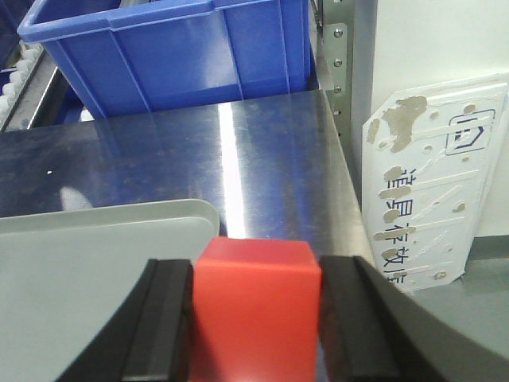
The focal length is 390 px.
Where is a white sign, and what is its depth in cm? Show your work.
Location: (429, 183)
Edge pixels: (363, 181), (488, 181)
Size in pixels = 488 − 363 = 125 px
Actual size ≈ 30.9 cm
Depth = focal length × actual size / size in pixels = 390 × 30.9 / 125 = 96.4 cm
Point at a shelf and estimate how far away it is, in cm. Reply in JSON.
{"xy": [12, 89], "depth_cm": 65.8}
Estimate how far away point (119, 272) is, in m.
0.348
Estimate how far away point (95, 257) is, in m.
0.363
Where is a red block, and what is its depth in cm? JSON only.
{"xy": [256, 298], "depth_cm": 10.2}
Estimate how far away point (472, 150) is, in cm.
87.8
